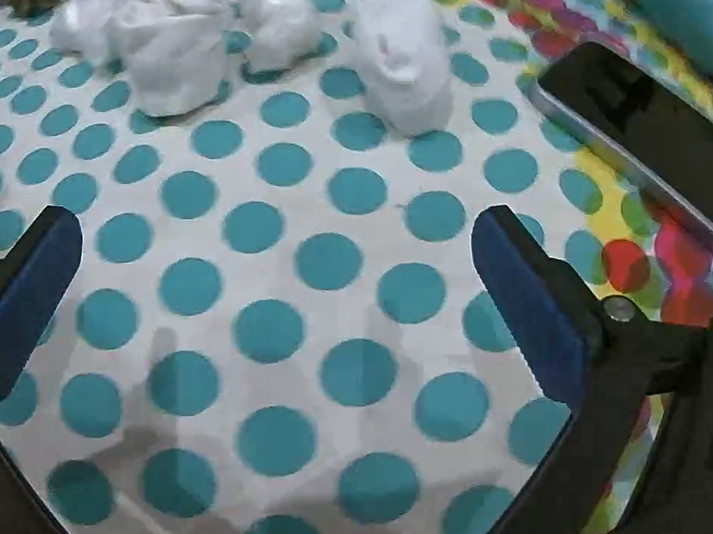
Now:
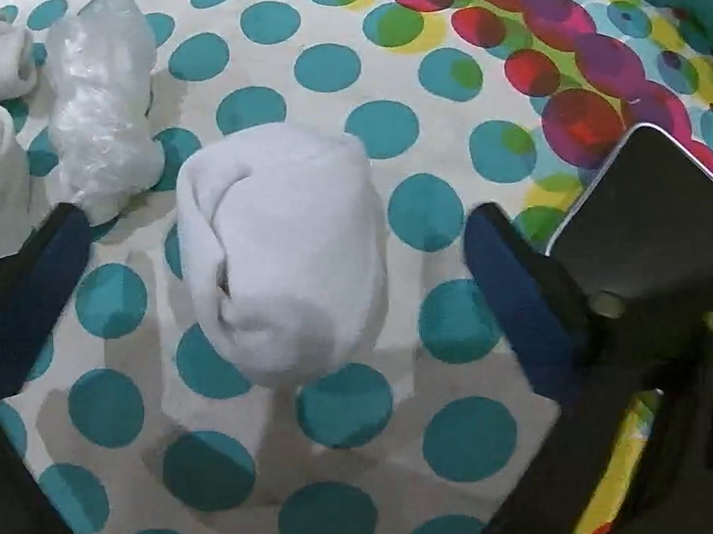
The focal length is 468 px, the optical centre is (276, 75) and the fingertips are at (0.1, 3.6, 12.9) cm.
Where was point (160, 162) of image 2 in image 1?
[318, 40]
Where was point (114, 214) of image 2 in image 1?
[287, 66]
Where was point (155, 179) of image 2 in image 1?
[315, 48]
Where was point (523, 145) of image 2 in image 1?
[520, 48]
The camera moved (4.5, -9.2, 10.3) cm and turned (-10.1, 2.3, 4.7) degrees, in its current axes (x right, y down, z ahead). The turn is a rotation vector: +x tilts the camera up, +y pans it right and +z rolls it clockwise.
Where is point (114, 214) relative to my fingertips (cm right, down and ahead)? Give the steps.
In image 1: (287, 66)
Lens distortion: large, but it has little effect on this depth
Corrected for the turn = (287, 66) rotated by (10.1, -2.3, -4.7) degrees = (264, -18)
Parallax in y = -18 - 214 = -232 px
Pixels from centre = -18 - 75 = -93 px
Depth = (focal length · move down - pixels from centre · move ahead) / parallax = (468 · (-9.2) - (-93) · 10.3) / (-232) = (-4305.6 - (-957.9)) / (-232) = -3347.7 / (-232) = 14.4 cm
Right of the camera ≈ -5.4 cm
Down from the camera ≈ 4.6 cm
From the fingertips = (right, down, depth) - fingertips = (-5.4, 4.6, 14.4) - (0.1, 3.6, 12.9) = (-5.5, 1.0, 1.5) cm
Would the fingertips close on that exact spot? no
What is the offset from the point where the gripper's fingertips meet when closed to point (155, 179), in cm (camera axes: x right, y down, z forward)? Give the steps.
In image 1: (315, 48)
Lens distortion: small
Corrected for the turn = (315, 48) rotated by (10.1, -2.3, -4.7) degrees = (291, -39)
Parallax in y = -39 - 179 = -218 px
Pixels from centre = -39 - 75 = -114 px
Depth = (focal length · move down - pixels from centre · move ahead) / parallax = (468 · (-9.2) - (-114) · 10.3) / (-218) = (-4305.6 - (-1174.2)) / (-218) = -3131.4 / (-218) = 14.4 cm
Right of the camera ≈ -3.9 cm
Down from the camera ≈ 3.3 cm
From the fingertips = (right, down, depth) - fingertips = (-3.9, 3.3, 14.4) - (0.1, 3.6, 12.9) = (-4.0, -0.3, 1.5) cm
Would the fingertips close on that exact spot? no
